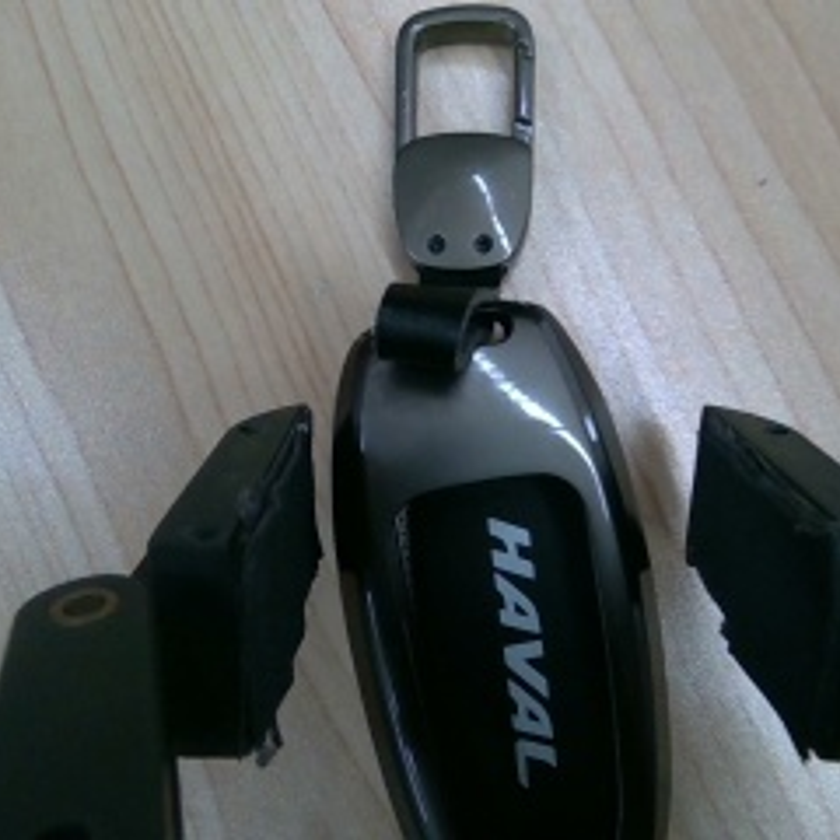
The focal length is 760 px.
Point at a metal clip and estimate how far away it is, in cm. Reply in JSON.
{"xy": [463, 173], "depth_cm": 11.0}
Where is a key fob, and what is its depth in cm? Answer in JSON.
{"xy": [484, 516], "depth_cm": 9.9}
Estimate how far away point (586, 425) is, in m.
0.10
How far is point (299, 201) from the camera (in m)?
0.12
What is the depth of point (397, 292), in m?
0.08
